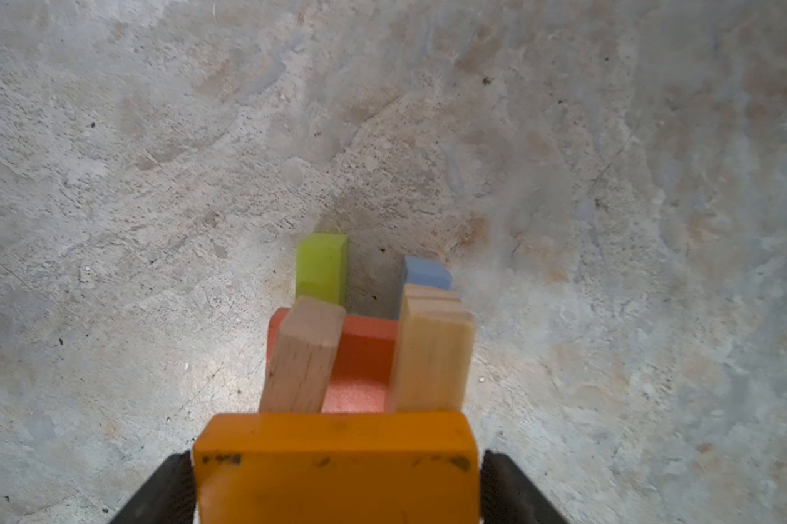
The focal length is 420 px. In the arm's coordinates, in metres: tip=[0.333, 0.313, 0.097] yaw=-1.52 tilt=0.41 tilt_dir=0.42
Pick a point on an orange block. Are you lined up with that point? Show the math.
Orange block: pixel (337, 489)
Where the gripper would land: (330, 480)
Error right in the picture ~ 0.003 m
Error up in the picture ~ 0.005 m, after correcting for the viewing angle (in raw pixels, the point is below the landing spot)
Picture right, in the arm's axes = (cos(yaw), sin(yaw)) = (cos(-1.52), sin(-1.52)) = (0.051, -0.999)
Picture up, in the arm's axes = (-sin(yaw), cos(yaw)) = (0.999, 0.051)
Move = error right * picture right + error up * picture up = 0.003 * (0.051, -0.999) + 0.005 * (0.999, 0.051) = (0.005, -0.003) m
Target = tip + move = (0.333, 0.313) + (0.005, -0.003) = (0.338, 0.310) m
Distance to move = sqrt(0.005**2 + (-0.003)**2) = 0.006 m
Lined up (within 0.02 m)? 0.006 < 0.02, so yes
